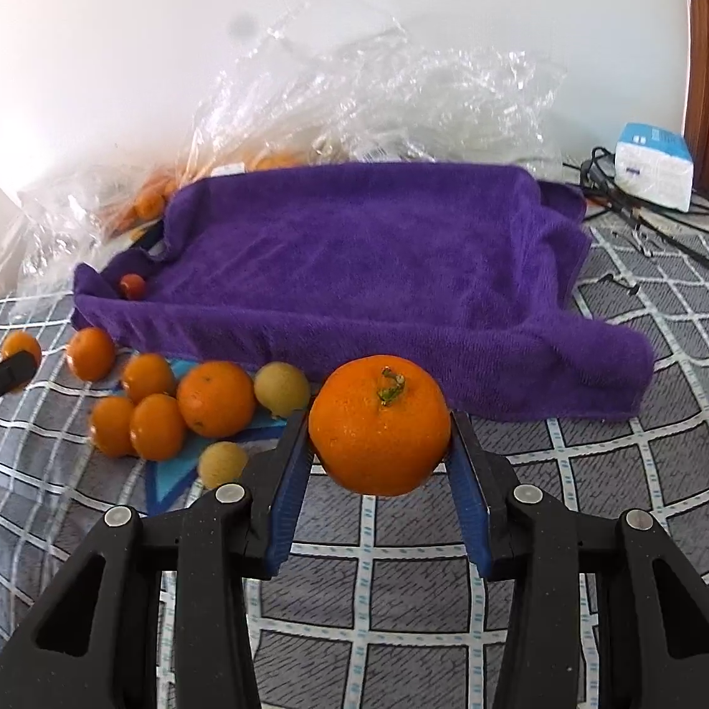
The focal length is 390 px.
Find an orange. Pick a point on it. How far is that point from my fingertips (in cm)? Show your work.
Where the fingertips would meet: pixel (381, 429), depth ≈ 12.9 cm
Orange: pixel (379, 424), depth ≈ 9.6 cm
Forward = object depth − fingertip depth = 9.6 − 12.9 = -3.3 cm
Right of the fingertips ≈ -0.1 cm
Down from the fingertips ≈ -1.1 cm
Straight-line distance = √(forward² + right² + down²) = √((-3.3)² + (-0.1)² + (-1.1)²) = 3.5 cm
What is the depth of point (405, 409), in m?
0.099
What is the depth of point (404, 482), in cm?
9.8
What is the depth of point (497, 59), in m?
0.293
